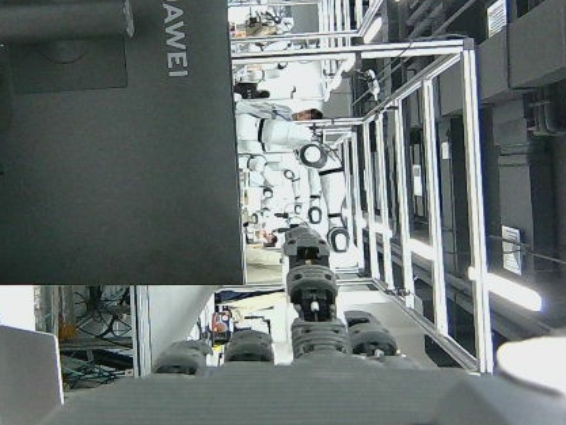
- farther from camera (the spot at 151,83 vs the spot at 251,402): spot at 151,83
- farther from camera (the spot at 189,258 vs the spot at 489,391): spot at 189,258
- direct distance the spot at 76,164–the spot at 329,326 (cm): 49.8
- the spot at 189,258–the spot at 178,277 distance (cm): 2.6
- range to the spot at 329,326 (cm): 21.2
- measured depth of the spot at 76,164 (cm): 64.5
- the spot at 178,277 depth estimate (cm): 67.1
